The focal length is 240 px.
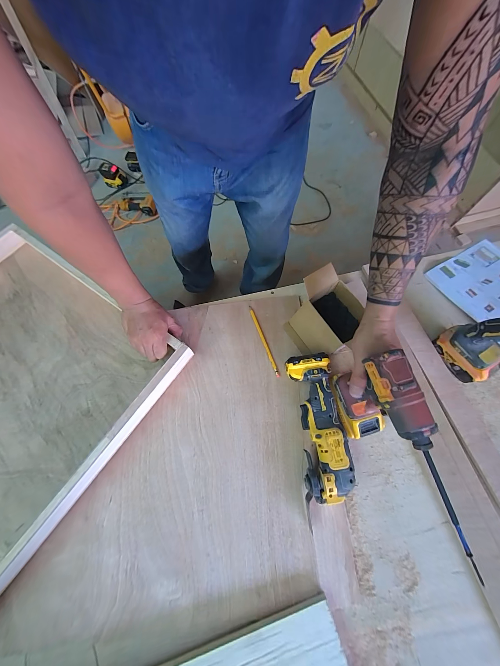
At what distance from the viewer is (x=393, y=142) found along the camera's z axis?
0.301 metres

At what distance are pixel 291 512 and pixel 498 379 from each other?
1.730 feet

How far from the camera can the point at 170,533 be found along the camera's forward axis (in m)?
0.443

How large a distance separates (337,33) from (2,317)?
2.584 feet

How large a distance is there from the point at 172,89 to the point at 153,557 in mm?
668

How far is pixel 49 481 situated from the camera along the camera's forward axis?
460 millimetres

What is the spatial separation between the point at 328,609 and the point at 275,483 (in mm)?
191

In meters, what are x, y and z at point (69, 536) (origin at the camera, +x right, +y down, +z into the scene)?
(-0.327, 0.369, 0.439)

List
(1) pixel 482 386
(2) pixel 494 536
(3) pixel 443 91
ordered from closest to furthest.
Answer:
1. (3) pixel 443 91
2. (2) pixel 494 536
3. (1) pixel 482 386

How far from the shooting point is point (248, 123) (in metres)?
0.281

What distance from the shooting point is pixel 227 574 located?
42.3 cm

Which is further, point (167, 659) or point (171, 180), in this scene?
point (171, 180)

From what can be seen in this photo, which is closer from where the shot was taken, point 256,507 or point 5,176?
point 5,176

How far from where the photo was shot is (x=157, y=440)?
1.625 feet

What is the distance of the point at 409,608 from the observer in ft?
1.356

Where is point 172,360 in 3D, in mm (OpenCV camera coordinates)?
(-161, 57, 503)

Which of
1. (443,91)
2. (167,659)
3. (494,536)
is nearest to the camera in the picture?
(443,91)

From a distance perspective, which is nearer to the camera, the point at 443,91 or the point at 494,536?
the point at 443,91

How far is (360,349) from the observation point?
389 mm

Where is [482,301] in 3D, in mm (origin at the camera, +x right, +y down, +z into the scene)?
(553, -76, 578)

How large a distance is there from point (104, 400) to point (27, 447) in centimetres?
15.6

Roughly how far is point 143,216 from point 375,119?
5.096 ft

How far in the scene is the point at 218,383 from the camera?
0.535 m
